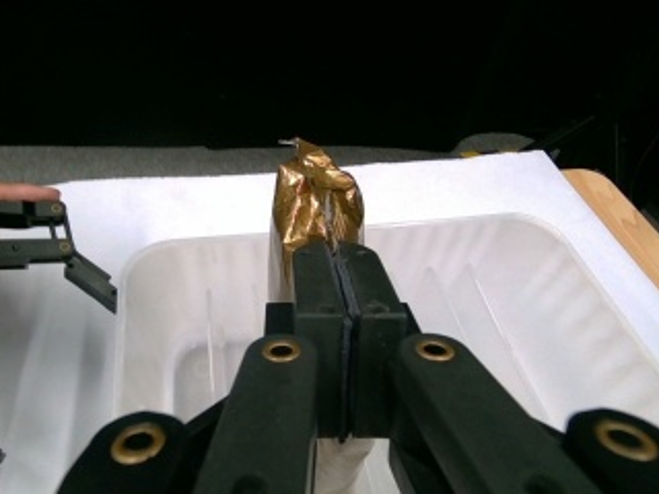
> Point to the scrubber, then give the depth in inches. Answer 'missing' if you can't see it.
missing
> Find a gold bag and give the pixel. Answer 'missing' if you can't see it.
<318, 200>
